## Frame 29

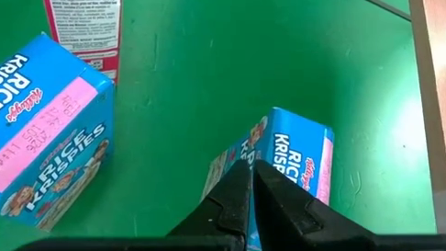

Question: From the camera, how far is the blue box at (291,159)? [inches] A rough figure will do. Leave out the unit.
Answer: 6

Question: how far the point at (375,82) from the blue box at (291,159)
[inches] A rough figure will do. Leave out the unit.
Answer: 12

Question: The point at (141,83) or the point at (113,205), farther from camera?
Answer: point at (141,83)

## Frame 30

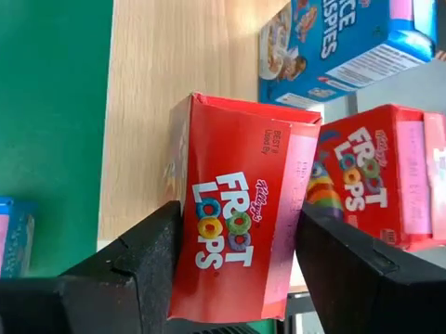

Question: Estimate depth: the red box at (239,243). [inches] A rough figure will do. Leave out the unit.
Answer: 4

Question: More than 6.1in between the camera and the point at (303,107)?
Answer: yes

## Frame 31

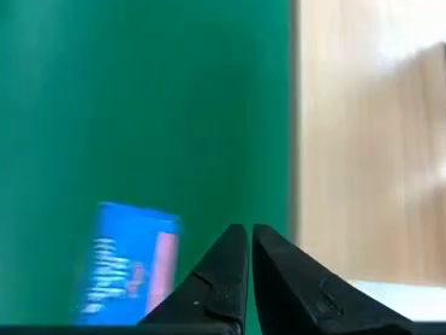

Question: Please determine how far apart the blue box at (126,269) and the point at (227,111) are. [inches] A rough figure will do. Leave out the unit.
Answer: 9

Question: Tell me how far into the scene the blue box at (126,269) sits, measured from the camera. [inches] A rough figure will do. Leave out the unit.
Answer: 7

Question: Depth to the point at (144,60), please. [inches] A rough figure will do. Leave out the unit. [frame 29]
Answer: 11

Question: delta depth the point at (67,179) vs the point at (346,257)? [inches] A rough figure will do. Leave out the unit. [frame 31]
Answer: 4

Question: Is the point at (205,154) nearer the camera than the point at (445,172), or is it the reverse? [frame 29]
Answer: point at (445,172)

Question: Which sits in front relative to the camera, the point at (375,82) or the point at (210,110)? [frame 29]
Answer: point at (210,110)

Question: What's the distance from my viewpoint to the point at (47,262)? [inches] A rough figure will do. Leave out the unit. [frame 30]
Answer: 12

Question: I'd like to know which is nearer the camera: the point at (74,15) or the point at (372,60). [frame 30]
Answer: point at (372,60)

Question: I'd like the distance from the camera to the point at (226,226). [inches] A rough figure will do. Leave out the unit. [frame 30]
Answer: 3

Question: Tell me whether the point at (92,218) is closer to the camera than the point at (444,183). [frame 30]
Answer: no

